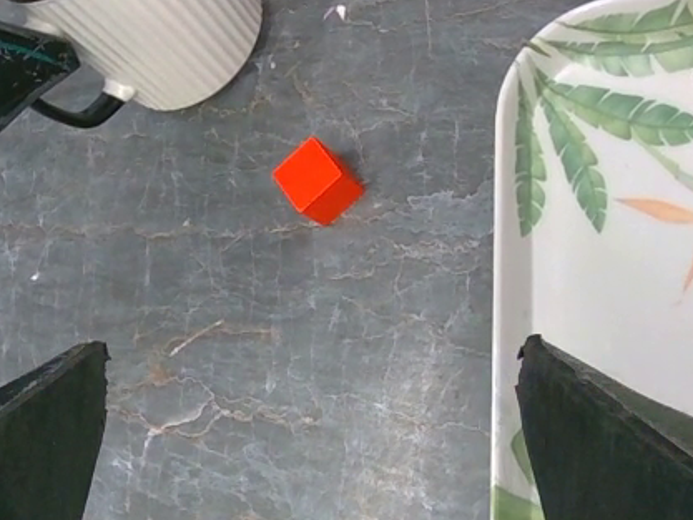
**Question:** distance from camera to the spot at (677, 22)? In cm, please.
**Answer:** 27.6 cm

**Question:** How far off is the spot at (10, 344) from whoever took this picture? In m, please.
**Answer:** 0.396 m

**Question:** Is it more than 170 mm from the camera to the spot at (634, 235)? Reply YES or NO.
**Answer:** YES

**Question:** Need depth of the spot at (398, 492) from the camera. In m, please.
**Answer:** 0.289 m

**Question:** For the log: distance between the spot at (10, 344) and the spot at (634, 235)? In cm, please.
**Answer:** 32.6 cm

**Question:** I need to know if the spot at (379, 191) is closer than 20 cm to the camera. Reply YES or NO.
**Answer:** NO

